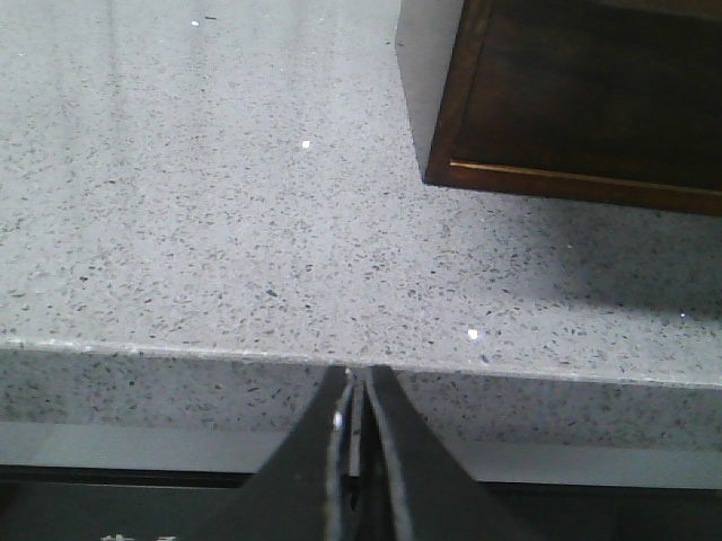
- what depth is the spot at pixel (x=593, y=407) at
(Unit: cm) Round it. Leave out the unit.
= 20
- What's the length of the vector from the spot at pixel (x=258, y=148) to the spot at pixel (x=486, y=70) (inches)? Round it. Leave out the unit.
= 5
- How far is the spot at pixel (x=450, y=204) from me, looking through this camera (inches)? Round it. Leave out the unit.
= 11
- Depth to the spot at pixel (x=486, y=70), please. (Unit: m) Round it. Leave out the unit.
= 0.26
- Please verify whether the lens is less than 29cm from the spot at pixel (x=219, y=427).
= Yes
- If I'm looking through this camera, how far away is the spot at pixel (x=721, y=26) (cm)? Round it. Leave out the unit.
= 25
